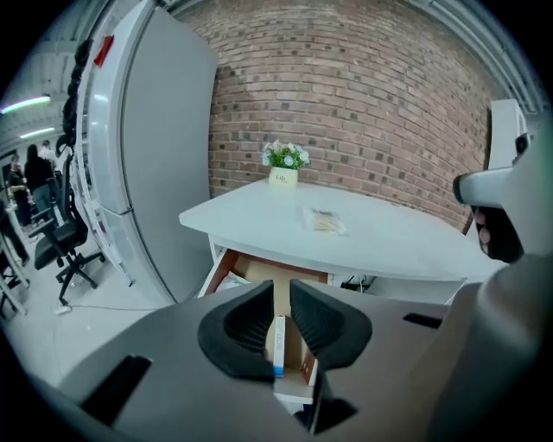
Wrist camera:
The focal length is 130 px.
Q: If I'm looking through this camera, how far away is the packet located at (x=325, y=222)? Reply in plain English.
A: It's roughly 22.4 centimeters from the lens.
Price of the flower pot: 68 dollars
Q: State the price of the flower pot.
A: The flower pot costs 68 dollars.
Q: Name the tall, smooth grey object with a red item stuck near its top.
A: A refrigerator
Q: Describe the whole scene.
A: A white table stands against a brick wall, with a pot of flowers and a clear packet on top and an open drawer below. A tall grey fridge is to the left, and beyond it are a black chair and some people in a bright room. Dark gripper jaws are visible in the foreground.
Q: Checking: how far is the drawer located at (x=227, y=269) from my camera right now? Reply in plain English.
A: The drawer located at (x=227, y=269) sits about 37.1 centimeters away.
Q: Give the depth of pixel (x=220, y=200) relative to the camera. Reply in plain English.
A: It's roughly 31.8 centimeters from the lens.
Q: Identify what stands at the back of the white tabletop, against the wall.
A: A pot of flowers
